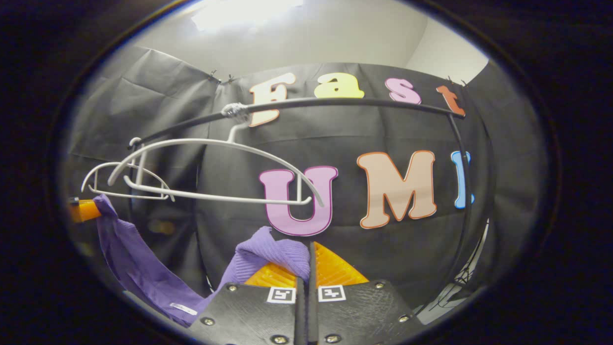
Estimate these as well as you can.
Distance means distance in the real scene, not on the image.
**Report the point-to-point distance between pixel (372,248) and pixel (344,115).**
About 60.6 centimetres.

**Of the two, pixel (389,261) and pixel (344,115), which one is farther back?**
Pixel (344,115).

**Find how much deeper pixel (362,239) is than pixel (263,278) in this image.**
About 42.0 centimetres.

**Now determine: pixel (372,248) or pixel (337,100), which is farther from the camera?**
Pixel (372,248).

